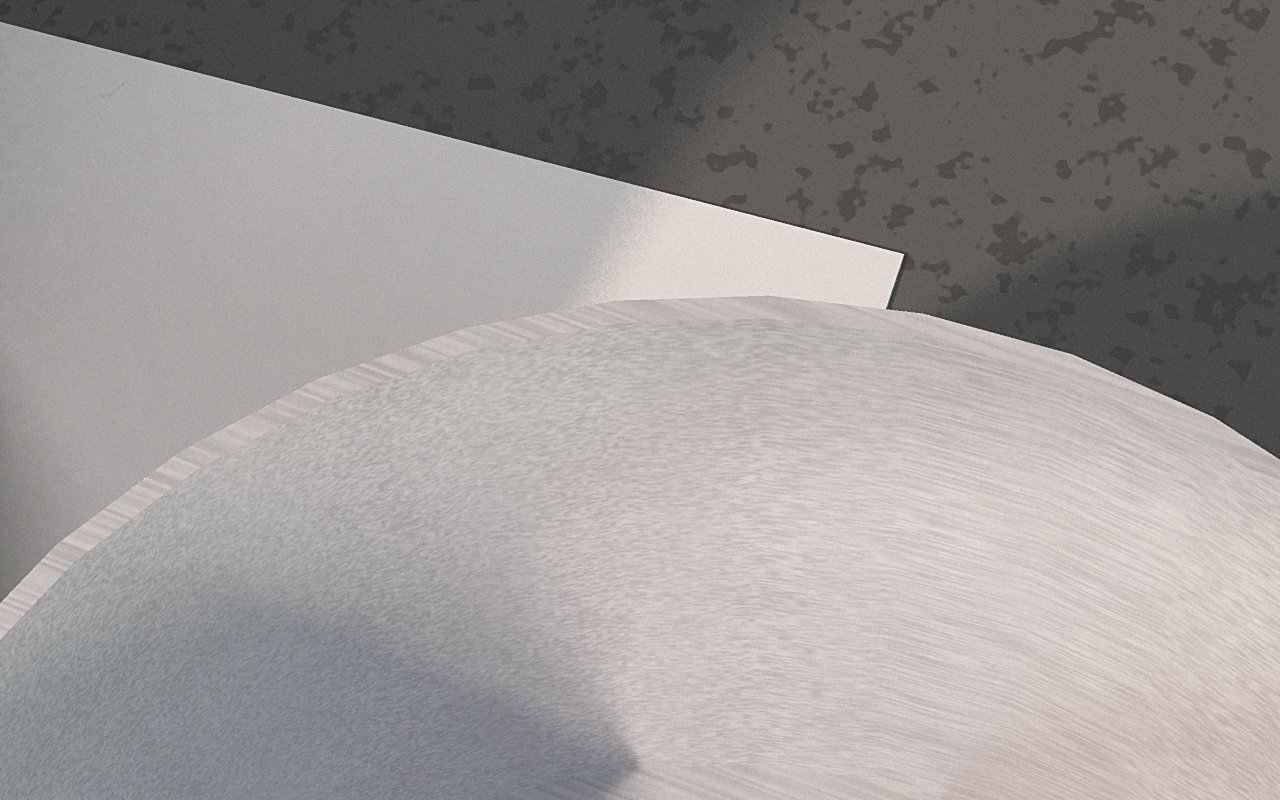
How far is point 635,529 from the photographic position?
53.8 cm

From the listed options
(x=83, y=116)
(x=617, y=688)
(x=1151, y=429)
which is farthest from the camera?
(x=83, y=116)

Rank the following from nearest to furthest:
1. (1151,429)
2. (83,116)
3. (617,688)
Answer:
(1151,429) < (617,688) < (83,116)

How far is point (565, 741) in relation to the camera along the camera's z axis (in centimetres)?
58.2

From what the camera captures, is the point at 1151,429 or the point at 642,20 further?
the point at 642,20

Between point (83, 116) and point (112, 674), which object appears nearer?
point (112, 674)

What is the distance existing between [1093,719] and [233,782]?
108mm

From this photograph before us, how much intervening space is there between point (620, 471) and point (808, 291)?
0.11m

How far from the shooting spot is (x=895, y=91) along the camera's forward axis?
2.142 ft

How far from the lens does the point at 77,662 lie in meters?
0.50

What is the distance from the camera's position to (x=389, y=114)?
25.67 inches

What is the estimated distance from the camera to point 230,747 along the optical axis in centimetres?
54.2

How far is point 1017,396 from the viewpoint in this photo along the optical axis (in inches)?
19.71

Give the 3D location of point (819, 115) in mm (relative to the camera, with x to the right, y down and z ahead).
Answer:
(26, -42, 651)

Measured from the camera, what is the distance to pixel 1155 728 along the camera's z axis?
54.7 cm

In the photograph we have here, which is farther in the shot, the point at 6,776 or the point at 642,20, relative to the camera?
the point at 642,20

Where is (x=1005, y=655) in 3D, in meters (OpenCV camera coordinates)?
(0.046, 0.032, 0.552)

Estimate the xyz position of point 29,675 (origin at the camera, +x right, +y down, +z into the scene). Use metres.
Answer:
(-0.068, 0.030, 0.490)

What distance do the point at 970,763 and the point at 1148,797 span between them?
27 millimetres

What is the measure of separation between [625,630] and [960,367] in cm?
7.8

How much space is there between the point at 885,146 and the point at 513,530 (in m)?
0.14

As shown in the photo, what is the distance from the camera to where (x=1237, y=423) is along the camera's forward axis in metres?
0.62

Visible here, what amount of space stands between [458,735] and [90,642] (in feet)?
0.28
